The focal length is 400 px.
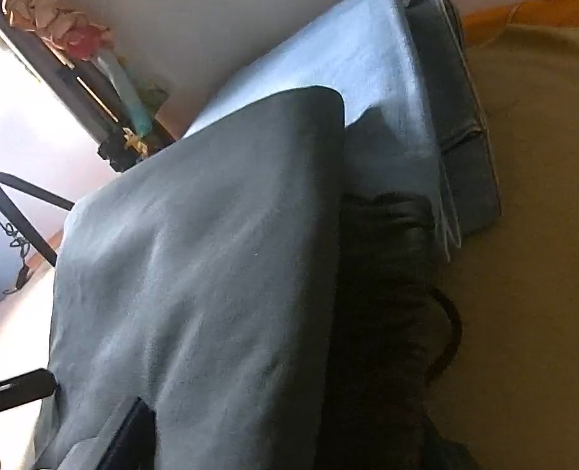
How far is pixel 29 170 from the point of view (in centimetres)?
50.6

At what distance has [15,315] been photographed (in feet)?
1.60

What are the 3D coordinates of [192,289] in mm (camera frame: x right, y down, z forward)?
(-27, 15, 106)

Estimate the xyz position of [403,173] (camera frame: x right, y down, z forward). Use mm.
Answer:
(35, -19, 118)

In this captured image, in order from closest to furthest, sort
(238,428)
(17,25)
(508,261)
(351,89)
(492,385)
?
1. (238,428)
2. (492,385)
3. (508,261)
4. (351,89)
5. (17,25)

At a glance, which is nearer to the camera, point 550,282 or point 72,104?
point 550,282

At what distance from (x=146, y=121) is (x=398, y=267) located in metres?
0.33

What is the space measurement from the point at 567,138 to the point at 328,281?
0.13 m

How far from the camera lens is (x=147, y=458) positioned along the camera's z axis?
8.5 centimetres

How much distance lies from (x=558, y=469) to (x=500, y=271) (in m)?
0.07

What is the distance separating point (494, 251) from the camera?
122mm

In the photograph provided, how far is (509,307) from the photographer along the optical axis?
4.13 inches

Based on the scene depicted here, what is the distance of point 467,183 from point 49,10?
1.293ft

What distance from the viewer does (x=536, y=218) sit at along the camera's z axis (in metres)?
0.12

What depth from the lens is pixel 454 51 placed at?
15.5 cm

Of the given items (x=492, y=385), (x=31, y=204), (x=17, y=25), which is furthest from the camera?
(x=31, y=204)

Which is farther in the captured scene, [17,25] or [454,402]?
[17,25]

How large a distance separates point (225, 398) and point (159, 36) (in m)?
0.38

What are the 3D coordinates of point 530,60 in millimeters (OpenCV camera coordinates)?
(134, -103, 176)

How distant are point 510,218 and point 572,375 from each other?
2.42 inches

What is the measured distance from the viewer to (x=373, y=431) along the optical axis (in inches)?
3.09

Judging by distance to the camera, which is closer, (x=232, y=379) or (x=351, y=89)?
(x=232, y=379)

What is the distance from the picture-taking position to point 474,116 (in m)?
0.14
